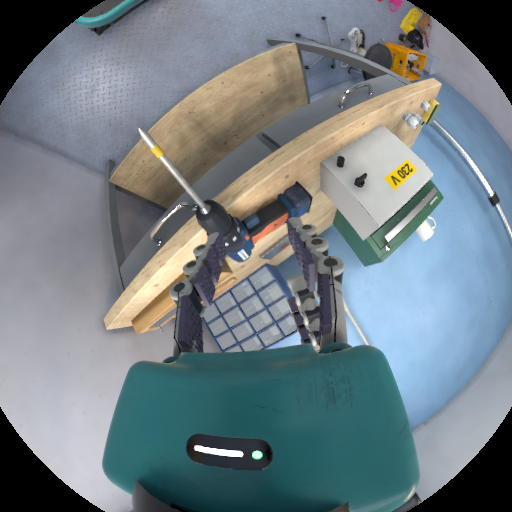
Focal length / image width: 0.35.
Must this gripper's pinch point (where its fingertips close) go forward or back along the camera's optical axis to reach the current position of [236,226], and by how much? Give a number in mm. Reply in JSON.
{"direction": "forward", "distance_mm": 112}

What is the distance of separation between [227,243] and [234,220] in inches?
1.40

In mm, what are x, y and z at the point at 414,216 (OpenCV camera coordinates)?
(563, -140, 449)

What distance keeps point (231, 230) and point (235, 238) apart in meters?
0.019

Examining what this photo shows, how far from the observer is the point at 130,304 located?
340mm

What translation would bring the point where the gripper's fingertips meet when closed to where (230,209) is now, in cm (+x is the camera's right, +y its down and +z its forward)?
(-4.1, -6.5, 13.0)

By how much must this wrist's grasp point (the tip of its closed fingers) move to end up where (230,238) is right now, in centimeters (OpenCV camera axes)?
(-3.7, -1.6, 10.9)

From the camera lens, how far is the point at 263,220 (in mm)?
308

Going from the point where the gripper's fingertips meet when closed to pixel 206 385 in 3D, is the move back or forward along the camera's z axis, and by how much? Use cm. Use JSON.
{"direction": "back", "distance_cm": 11.4}

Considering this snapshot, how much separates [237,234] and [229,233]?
21mm

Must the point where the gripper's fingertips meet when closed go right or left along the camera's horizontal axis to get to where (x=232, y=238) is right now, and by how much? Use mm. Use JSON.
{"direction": "left", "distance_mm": 34}

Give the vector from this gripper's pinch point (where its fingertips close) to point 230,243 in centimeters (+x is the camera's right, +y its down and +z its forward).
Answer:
(-3.8, -1.0, 12.0)

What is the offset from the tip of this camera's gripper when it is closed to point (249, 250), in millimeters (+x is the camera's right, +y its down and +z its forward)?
(-12, -2, 205)

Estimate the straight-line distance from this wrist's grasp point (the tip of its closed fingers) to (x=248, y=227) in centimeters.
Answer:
15.4

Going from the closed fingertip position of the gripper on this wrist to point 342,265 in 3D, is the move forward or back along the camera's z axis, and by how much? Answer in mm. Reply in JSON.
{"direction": "back", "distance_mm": 64}

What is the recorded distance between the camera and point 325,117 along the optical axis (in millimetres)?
297

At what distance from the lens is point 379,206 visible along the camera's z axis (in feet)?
0.803

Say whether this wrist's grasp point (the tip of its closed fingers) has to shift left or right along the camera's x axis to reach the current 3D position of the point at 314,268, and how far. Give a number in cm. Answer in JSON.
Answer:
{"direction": "right", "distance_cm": 3.3}

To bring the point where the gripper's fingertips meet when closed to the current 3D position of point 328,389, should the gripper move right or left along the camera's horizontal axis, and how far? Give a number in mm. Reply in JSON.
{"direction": "right", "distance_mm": 16}

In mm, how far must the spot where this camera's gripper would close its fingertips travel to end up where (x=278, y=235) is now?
378
